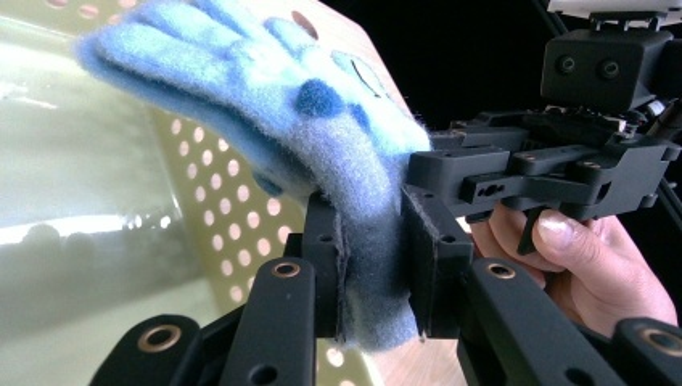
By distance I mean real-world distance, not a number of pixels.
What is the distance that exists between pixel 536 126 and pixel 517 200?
64 millimetres

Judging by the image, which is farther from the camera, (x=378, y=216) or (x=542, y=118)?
(x=542, y=118)

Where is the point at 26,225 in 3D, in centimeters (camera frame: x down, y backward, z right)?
(1.4, -15.3, -13.9)

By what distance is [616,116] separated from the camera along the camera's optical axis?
0.163 metres

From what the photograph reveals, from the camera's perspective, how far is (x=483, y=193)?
125mm

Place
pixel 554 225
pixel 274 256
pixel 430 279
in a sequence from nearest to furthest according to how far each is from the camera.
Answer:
pixel 430 279 < pixel 554 225 < pixel 274 256

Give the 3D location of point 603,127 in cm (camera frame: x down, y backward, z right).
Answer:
(-3.0, -16.1, 12.2)

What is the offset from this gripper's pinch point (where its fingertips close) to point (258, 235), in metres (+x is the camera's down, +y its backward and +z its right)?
(0.014, -0.066, -0.052)

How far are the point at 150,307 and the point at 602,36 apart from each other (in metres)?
0.259

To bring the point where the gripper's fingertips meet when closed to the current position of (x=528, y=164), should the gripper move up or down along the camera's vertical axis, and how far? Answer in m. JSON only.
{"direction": "up", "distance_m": 0.018}

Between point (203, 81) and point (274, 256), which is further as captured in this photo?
point (274, 256)

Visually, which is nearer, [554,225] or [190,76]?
[190,76]

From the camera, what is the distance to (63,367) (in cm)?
14.2

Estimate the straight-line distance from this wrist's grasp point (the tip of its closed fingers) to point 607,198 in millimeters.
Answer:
99

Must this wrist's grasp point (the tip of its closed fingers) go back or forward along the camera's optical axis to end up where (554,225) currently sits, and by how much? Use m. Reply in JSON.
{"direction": "forward", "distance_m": 0.028}

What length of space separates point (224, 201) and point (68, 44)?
134mm

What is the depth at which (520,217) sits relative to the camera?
0.170 metres

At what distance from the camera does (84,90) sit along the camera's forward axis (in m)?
0.199

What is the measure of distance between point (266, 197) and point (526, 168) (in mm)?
117

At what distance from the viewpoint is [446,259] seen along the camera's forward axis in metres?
0.065

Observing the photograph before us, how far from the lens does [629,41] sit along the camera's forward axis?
0.153 metres

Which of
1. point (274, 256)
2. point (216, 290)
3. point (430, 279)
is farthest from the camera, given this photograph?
point (216, 290)

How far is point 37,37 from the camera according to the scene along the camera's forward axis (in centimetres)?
19.2

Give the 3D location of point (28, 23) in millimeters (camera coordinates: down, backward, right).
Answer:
(-93, -190, -171)

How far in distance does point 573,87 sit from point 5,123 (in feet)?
0.908

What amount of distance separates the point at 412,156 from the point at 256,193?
0.090 meters

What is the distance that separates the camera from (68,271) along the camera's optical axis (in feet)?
0.515
